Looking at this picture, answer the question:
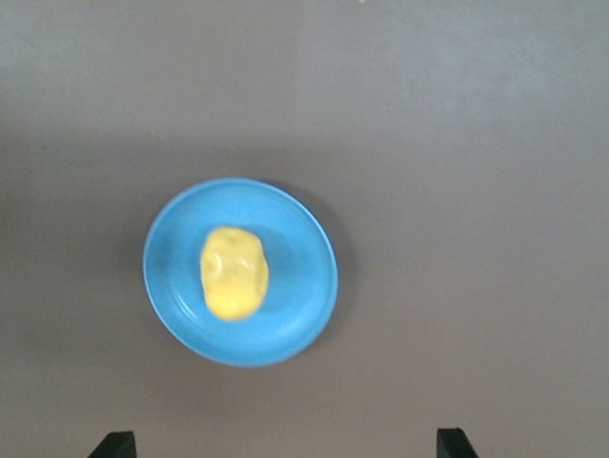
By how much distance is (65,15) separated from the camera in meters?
0.498

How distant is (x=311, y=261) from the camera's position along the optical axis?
1.689ft

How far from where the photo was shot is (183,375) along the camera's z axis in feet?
1.900

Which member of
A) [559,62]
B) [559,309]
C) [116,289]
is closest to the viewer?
[559,62]

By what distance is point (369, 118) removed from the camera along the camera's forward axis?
19.15 inches

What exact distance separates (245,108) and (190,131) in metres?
0.060

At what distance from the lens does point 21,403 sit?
0.615 m

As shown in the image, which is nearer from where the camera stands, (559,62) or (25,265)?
(559,62)

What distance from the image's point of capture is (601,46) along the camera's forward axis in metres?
0.447

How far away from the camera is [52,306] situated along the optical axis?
1.895 ft

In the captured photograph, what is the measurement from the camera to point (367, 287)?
52.7cm

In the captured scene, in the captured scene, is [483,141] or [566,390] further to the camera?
[566,390]

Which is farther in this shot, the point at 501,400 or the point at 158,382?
the point at 158,382

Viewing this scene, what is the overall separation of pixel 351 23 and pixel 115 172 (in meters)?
0.276

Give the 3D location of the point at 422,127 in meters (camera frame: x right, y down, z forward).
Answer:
(0.112, -0.095, 0.482)

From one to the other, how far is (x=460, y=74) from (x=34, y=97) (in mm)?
415

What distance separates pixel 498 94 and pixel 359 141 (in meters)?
0.135

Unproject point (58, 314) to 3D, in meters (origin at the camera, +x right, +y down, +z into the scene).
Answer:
(-0.278, 0.097, 0.579)

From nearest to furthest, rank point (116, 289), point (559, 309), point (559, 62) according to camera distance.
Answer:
point (559, 62) → point (559, 309) → point (116, 289)

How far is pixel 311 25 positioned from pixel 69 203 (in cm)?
30.8

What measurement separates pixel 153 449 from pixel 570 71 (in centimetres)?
60.6

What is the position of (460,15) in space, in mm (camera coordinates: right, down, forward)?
(139, -189, 455)

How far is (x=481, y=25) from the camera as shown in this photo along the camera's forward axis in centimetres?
45.5
